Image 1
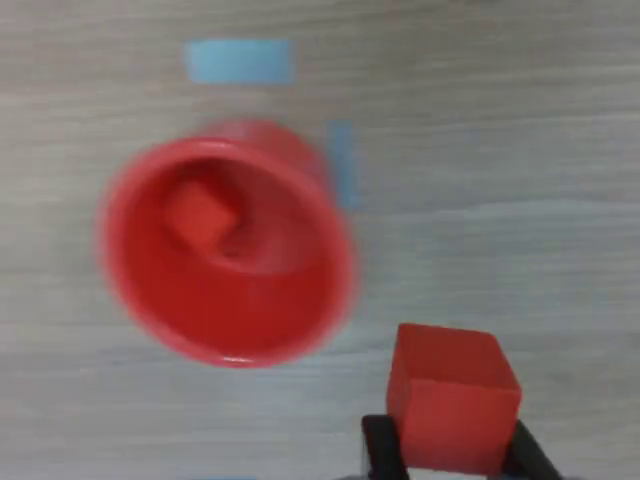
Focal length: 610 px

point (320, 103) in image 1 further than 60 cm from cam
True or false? false
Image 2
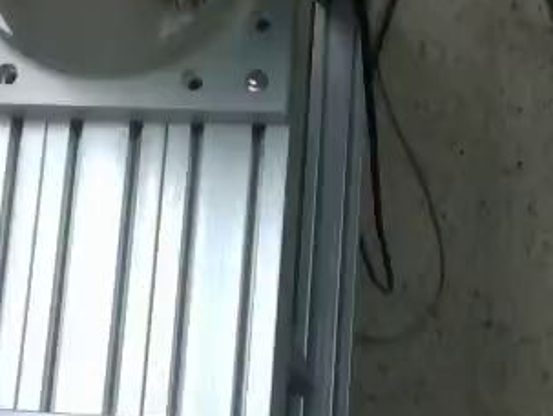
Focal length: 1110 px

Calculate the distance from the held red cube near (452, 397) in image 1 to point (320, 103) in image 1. 17.2 cm
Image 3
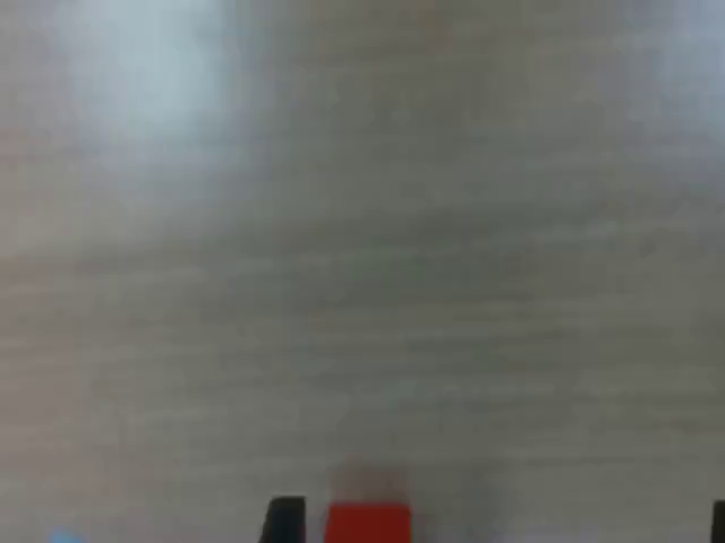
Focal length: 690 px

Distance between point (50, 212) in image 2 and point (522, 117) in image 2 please 90.7 cm
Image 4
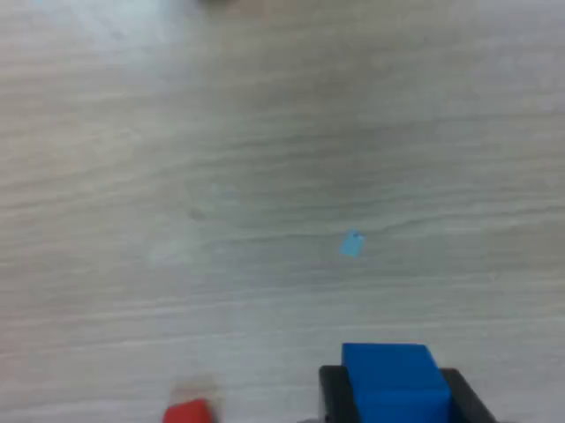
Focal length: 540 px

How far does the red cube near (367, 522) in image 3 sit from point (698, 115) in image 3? 15.3 cm
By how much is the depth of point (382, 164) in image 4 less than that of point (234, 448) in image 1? 8.2 cm
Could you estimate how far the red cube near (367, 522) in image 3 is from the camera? 21.1 cm
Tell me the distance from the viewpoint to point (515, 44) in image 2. 137.0 cm
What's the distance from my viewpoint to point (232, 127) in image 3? 20.6 cm
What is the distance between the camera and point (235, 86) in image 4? 27.1 cm
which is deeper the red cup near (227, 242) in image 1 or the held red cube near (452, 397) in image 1 the red cup
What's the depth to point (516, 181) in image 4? 28.5 cm
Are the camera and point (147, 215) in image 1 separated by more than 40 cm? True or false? false
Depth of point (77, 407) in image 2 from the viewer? 51.9 cm
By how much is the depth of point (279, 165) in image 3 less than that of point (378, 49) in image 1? 5.7 cm
